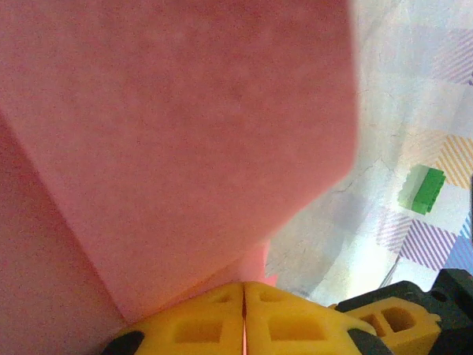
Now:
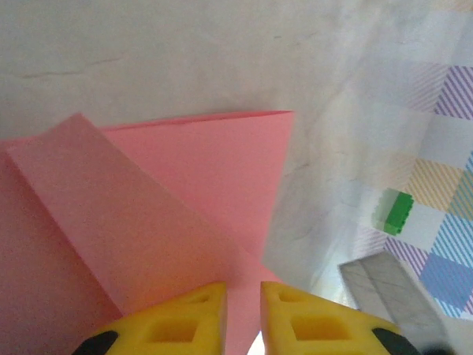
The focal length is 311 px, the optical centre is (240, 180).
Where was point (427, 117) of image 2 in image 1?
[461, 89]
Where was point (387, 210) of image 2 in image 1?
[417, 186]
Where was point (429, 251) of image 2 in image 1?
[457, 233]
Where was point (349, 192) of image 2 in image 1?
[387, 153]
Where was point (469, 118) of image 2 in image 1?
out of view
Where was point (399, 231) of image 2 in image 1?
[428, 210]
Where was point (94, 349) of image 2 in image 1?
on the gripper
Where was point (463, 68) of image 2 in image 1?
out of view
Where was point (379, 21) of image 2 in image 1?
out of view
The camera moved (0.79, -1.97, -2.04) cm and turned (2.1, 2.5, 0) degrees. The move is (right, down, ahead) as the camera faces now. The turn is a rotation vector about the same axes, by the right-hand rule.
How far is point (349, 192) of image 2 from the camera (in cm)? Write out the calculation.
In image 1: (387, 153)
Lens distortion: small
With the camera's turn undone = (387, 153) rotated by (-2.1, -2.5, 0) degrees = (370, 165)
Disparity in y = 165 - 192 = -27 px
Pixels from centre = 165 - 180 = -15 px
Depth = (focal length * move down - pixels from centre * move ahead) / disparity = (311 * (-1.97) - (-15) * (-2.04)) / (-27) = (-612.67 - 30.6) / (-27) = -643.27 / (-27) = 23.8 cm
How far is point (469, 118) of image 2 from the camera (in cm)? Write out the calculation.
In image 1: out of view, so can't triangulate
Depth by eye ≈ 54.4 cm
